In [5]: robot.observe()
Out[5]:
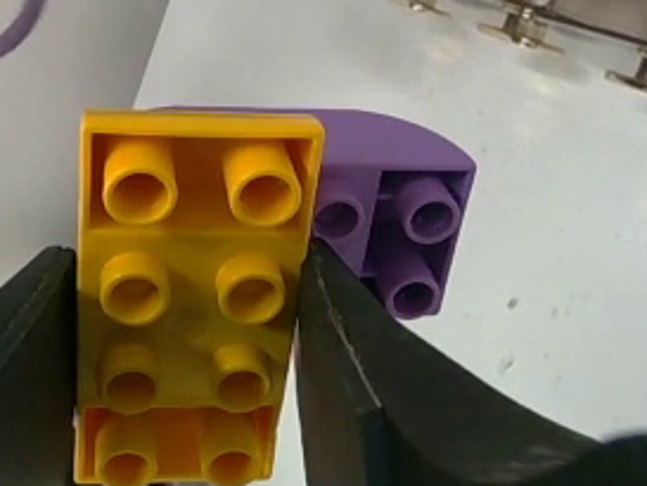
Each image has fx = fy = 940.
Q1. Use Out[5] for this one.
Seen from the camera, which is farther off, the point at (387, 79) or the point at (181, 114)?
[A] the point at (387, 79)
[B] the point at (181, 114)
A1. [A] the point at (387, 79)

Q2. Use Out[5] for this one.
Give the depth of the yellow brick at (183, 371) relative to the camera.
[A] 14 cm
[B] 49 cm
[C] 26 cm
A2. [A] 14 cm

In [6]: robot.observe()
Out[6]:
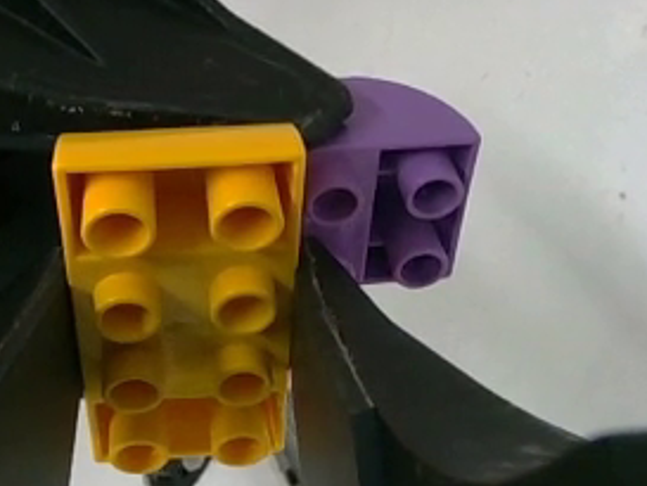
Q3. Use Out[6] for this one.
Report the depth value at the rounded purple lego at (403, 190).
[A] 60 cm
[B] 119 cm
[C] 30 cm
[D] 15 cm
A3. [D] 15 cm

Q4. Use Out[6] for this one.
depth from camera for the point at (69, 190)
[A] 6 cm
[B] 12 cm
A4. [B] 12 cm

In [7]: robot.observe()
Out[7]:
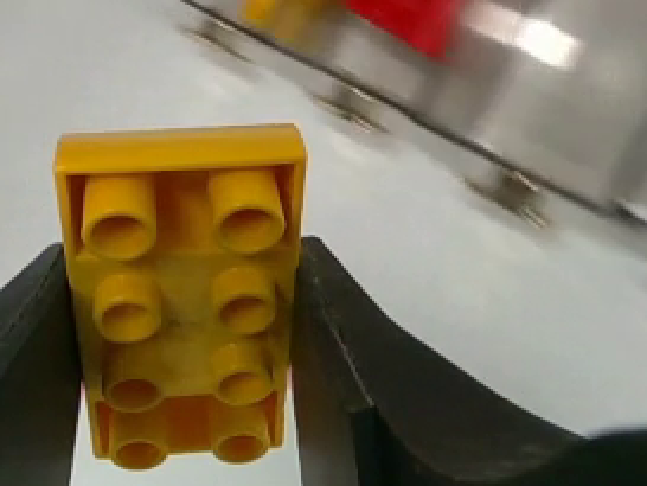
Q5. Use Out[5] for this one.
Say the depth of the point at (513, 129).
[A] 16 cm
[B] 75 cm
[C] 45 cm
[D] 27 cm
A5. [C] 45 cm

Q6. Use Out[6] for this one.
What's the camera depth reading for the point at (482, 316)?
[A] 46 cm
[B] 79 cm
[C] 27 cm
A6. [A] 46 cm

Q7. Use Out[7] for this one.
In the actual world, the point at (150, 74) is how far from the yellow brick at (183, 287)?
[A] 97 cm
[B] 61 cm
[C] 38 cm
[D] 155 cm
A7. [C] 38 cm

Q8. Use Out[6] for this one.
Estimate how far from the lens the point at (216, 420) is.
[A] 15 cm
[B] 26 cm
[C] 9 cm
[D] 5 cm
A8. [A] 15 cm

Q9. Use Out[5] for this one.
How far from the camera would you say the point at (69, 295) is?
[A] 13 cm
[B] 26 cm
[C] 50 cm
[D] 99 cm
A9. [A] 13 cm

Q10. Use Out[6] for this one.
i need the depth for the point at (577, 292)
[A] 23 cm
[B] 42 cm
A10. [B] 42 cm

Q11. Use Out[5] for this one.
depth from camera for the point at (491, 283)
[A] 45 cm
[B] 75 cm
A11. [A] 45 cm

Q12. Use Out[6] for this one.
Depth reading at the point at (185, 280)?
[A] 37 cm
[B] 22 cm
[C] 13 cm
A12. [C] 13 cm

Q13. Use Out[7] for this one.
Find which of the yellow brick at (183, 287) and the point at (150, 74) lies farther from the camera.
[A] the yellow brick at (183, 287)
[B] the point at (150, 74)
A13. [B] the point at (150, 74)

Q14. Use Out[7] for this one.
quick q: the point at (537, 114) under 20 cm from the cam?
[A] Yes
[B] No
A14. [B] No

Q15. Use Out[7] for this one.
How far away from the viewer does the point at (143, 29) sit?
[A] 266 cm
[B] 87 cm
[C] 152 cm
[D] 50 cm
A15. [D] 50 cm

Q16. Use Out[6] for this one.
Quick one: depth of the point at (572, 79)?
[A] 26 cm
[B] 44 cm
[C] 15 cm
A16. [B] 44 cm

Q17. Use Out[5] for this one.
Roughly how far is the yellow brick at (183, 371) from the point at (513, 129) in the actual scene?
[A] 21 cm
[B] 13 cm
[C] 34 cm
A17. [C] 34 cm

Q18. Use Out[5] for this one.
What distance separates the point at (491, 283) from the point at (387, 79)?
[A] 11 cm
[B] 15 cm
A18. [B] 15 cm

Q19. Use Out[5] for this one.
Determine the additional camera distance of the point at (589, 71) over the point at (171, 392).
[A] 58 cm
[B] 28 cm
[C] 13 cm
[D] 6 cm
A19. [B] 28 cm

